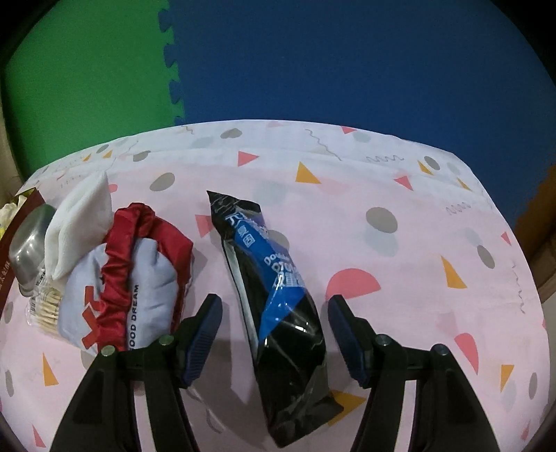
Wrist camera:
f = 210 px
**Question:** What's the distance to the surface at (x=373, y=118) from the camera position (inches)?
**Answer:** It's 11.2 inches away.

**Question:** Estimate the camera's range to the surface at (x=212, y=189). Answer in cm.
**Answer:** The depth is 19.5 centimeters.

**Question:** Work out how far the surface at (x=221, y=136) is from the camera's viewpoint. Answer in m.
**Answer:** It's roughly 0.266 meters from the lens.

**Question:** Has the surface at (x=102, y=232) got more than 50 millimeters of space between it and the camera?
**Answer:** yes

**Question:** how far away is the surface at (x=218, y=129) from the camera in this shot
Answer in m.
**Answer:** 0.282 meters from the camera.

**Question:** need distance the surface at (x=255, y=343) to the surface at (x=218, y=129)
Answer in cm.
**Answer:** My estimate is 29.7 centimeters.

